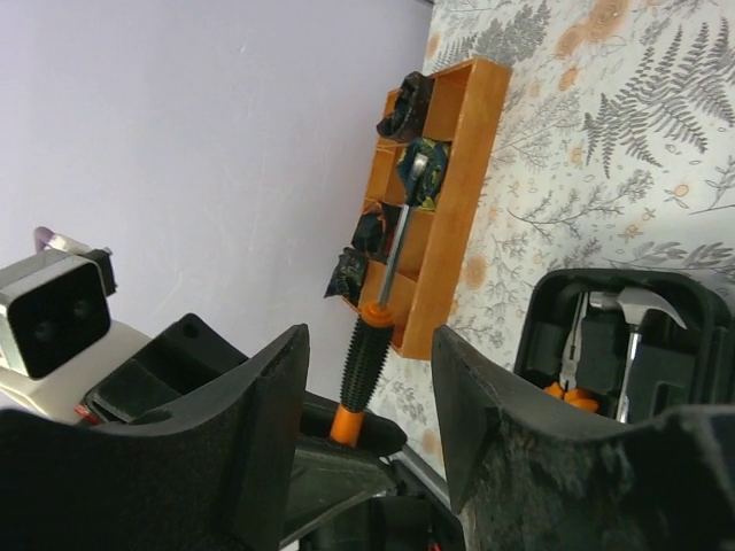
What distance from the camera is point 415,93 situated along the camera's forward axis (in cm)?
56.3

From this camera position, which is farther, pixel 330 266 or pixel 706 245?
pixel 330 266

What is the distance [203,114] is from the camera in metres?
0.667

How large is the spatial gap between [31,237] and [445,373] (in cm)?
69.2

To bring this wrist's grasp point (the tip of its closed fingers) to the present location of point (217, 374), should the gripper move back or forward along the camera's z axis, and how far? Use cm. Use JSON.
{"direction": "forward", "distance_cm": 5.8}

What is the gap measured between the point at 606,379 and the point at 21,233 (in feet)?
2.347

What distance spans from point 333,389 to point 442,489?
32.7 centimetres

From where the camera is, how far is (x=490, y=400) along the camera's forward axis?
0.084 m

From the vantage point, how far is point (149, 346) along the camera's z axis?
8.07 inches

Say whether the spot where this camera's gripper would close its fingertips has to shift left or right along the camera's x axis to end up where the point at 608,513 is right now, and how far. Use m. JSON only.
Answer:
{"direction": "right", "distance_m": 0.025}

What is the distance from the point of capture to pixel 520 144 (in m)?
0.462

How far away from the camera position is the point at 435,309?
0.531 meters

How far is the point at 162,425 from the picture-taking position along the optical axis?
6.9 centimetres

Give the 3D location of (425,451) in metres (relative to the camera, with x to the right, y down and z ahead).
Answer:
(0.065, 0.206, 0.539)

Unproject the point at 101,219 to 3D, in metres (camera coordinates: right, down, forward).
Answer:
(-0.385, -0.087, 0.635)

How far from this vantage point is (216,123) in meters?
0.674

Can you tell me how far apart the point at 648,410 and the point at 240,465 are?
273 millimetres

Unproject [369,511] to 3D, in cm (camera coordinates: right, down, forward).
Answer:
(-0.2, 24.1, 46.6)

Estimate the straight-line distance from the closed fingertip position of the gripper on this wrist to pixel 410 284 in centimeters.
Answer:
44.3

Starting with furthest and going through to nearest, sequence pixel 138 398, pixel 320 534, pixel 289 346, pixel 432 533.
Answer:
pixel 432 533
pixel 320 534
pixel 138 398
pixel 289 346

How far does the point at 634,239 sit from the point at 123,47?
0.684 m

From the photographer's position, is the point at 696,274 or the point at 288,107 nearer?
the point at 696,274

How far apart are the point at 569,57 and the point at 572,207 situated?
149 mm

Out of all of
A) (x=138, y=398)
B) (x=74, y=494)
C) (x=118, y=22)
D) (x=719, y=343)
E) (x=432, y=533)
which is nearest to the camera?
(x=74, y=494)

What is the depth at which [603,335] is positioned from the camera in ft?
0.999

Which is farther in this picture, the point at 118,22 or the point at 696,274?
the point at 118,22

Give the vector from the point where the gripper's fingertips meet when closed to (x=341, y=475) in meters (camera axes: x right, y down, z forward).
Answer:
(-0.011, 0.056, 0.022)
